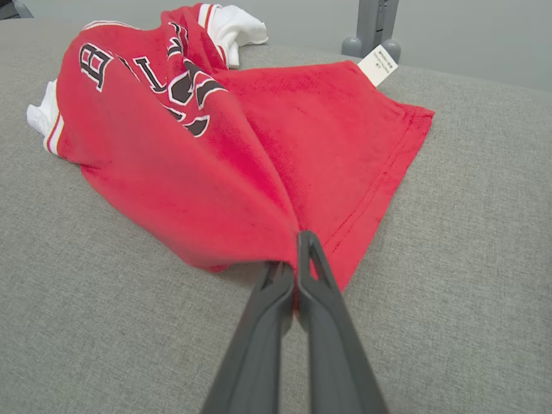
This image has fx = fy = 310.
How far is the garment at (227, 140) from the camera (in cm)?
22.9
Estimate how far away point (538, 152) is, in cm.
24.7
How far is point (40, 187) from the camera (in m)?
0.24
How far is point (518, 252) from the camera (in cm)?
19.3
